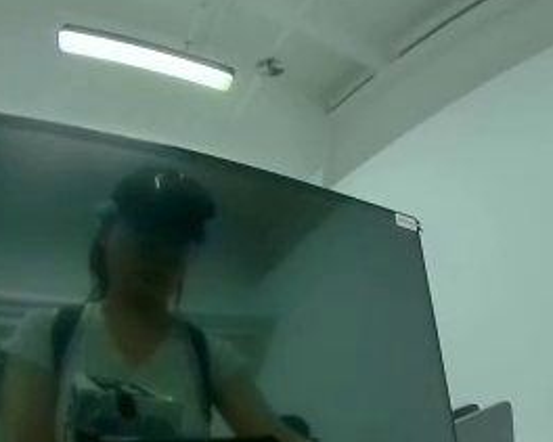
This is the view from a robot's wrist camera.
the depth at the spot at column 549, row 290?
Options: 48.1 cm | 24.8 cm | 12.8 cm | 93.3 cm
93.3 cm
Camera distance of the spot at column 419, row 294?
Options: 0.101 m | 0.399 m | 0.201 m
0.201 m
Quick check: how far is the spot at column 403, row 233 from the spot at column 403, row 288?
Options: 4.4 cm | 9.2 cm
4.4 cm
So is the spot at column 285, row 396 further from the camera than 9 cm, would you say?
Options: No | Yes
Yes
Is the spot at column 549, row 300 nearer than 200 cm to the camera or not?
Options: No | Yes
Yes
